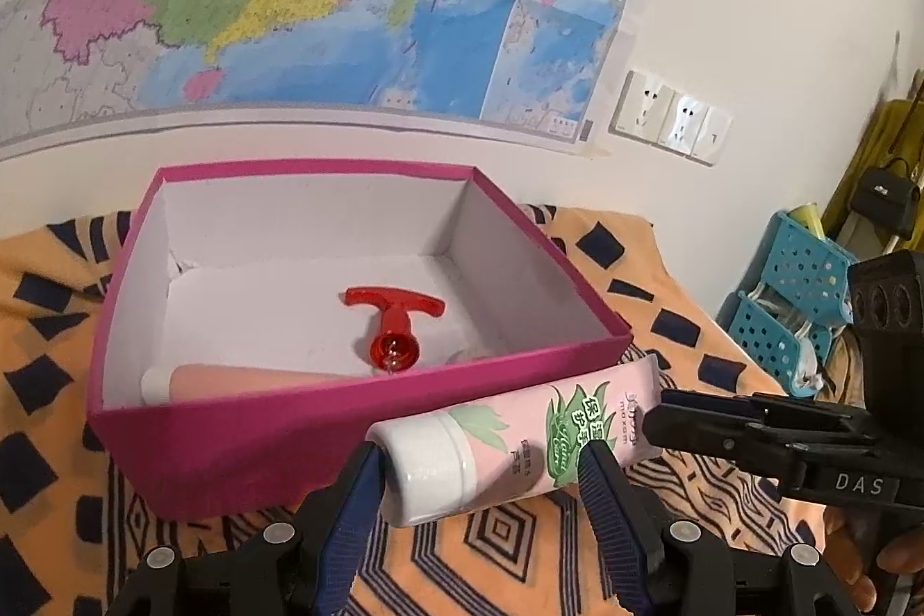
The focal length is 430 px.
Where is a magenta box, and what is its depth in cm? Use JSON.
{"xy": [259, 447], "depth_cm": 16.3}
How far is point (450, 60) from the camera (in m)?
0.340
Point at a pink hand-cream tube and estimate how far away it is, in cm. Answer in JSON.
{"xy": [517, 442], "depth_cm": 12.8}
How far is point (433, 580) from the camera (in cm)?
20.2
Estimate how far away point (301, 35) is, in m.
0.268
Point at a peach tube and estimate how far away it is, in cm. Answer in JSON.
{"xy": [238, 382], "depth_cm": 21.4}
